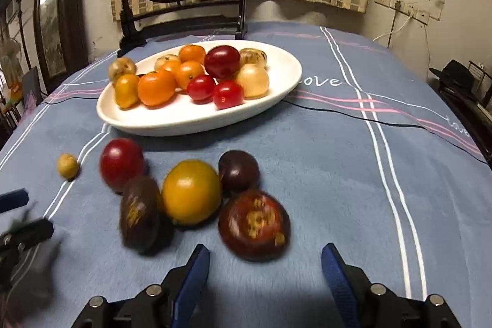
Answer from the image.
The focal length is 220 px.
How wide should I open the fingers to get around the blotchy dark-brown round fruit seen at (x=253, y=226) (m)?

Probably around 0.041 m.

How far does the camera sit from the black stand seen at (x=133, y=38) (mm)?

The camera is 408 mm from the black stand seen at (x=133, y=38).

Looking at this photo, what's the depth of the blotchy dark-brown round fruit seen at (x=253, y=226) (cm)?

11.4 cm from the camera.

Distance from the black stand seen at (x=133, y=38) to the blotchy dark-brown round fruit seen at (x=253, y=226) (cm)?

Just about 67.0 cm.

